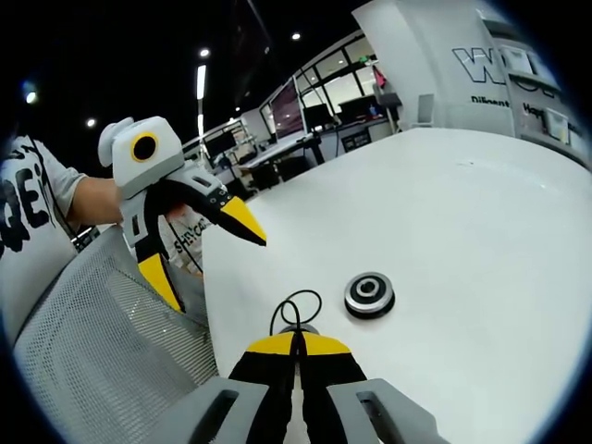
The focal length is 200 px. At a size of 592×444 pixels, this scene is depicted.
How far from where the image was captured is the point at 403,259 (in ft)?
0.615

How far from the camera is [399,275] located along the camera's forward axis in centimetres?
17.4

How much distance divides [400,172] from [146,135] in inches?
18.00

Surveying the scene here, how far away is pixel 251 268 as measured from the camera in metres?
0.281

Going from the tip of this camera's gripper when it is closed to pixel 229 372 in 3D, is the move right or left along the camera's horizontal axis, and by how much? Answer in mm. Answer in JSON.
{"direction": "left", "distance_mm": 68}

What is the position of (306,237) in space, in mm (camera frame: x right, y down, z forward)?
(14, 1, 298)

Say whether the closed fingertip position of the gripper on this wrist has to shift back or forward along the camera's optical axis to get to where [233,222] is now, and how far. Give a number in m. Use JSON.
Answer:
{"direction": "forward", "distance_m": 0.030}

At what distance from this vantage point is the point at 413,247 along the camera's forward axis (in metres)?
0.195

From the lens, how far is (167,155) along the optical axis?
149mm

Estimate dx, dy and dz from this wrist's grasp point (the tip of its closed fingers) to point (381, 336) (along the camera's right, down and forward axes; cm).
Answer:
(6.3, 1.7, 0.6)

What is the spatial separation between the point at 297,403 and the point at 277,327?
8.1cm

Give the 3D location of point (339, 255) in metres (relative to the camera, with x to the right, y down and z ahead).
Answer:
(0.050, 0.023, 0.234)

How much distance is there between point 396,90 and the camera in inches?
67.37

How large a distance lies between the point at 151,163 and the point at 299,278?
204 millimetres

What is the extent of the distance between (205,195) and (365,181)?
0.345 metres

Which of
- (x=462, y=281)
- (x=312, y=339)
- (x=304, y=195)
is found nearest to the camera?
(x=312, y=339)

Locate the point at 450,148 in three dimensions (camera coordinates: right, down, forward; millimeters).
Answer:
(476, -275, 425)

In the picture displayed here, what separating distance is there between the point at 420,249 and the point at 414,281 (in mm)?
48

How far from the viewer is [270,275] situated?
0.252m

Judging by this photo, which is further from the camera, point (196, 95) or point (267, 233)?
point (196, 95)

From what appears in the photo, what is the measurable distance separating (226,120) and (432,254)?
595.6cm

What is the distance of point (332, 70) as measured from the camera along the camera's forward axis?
2837 mm

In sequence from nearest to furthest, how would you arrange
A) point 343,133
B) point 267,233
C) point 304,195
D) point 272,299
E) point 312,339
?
1. point 312,339
2. point 272,299
3. point 267,233
4. point 304,195
5. point 343,133

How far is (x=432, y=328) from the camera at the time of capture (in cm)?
11.5

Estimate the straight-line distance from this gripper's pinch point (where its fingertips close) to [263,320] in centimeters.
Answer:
8.0

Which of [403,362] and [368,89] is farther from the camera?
[368,89]
